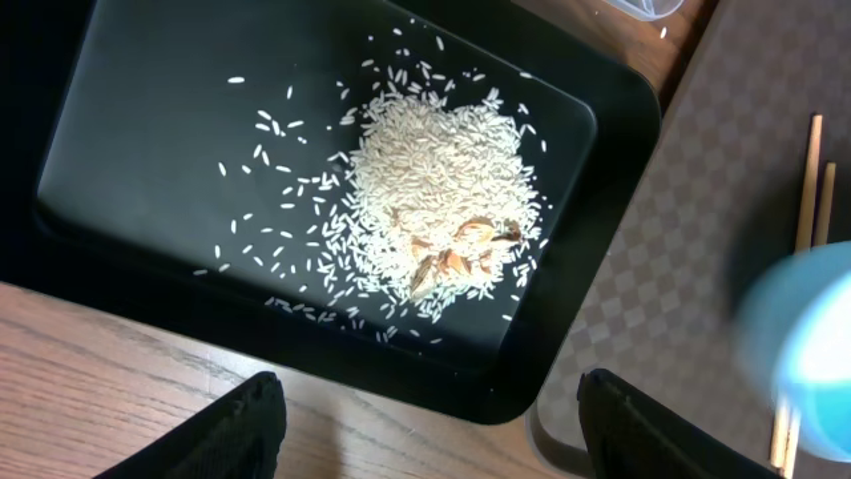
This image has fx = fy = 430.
1. Determine how far the end effector tips are from the black tray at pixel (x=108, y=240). Give it in centimetres. Digits only.
19.4
